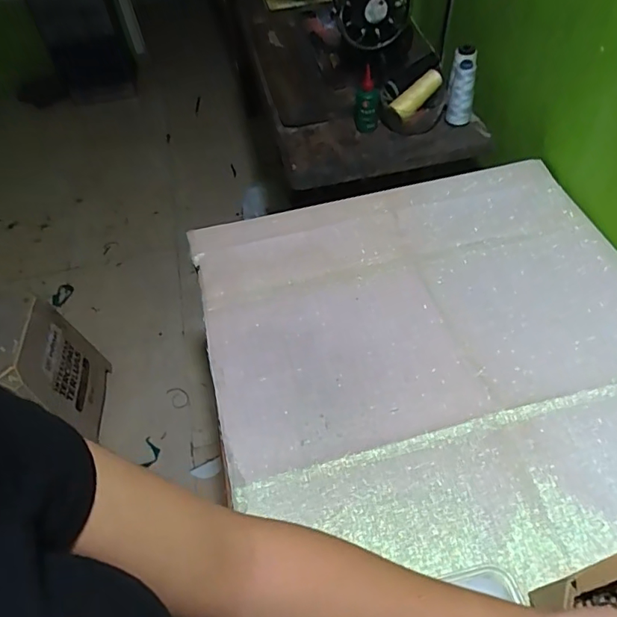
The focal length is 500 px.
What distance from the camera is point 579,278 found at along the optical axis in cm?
71.4

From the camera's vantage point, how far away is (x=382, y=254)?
0.784 meters

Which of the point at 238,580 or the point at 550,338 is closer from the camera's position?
the point at 238,580

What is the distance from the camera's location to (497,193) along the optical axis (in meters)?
0.833

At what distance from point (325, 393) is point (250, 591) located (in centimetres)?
34.3

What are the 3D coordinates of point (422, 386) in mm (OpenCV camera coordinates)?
(142, 97, 628)

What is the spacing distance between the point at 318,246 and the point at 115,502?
60.1 centimetres

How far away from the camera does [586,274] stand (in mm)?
717

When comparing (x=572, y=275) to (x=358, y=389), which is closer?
(x=358, y=389)

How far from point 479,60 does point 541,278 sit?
1.719ft

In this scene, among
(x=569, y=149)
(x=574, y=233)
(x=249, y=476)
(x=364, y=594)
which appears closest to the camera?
(x=364, y=594)

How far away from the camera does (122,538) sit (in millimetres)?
239

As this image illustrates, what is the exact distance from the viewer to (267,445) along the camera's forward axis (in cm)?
59.5

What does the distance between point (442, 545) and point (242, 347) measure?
340mm

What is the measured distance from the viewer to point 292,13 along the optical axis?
1451 mm

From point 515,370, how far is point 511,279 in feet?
0.504

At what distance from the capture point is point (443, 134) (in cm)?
100.2

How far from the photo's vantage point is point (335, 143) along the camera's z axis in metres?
0.989

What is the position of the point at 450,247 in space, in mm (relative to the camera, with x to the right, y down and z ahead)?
(220, -94, 779)

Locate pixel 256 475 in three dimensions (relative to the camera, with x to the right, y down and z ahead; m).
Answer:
(-0.060, 0.192, 0.579)

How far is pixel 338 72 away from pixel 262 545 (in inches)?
40.32

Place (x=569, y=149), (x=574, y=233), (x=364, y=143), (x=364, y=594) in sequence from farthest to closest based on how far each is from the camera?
(x=364, y=143), (x=569, y=149), (x=574, y=233), (x=364, y=594)

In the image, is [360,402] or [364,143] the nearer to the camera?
[360,402]
